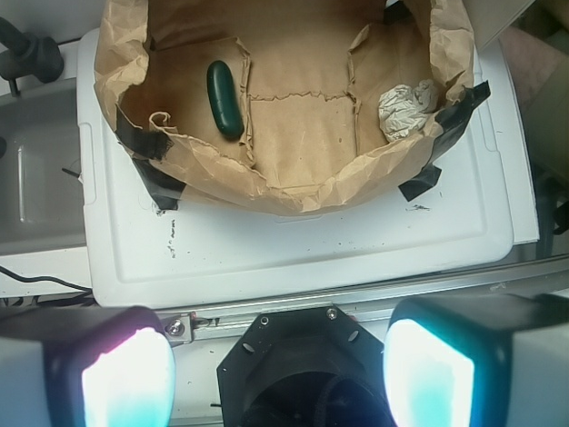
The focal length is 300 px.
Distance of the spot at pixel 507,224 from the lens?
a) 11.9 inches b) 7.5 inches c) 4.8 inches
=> a)
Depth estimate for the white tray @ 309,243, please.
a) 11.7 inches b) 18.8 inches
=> a)
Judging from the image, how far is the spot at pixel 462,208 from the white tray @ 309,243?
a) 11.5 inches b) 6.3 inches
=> b)
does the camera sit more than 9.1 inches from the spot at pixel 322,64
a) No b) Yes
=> b)
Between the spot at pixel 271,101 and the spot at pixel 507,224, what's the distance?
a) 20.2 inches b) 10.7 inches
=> b)
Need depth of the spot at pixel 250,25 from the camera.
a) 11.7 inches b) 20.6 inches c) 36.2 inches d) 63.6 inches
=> a)
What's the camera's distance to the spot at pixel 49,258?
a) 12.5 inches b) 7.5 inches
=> a)
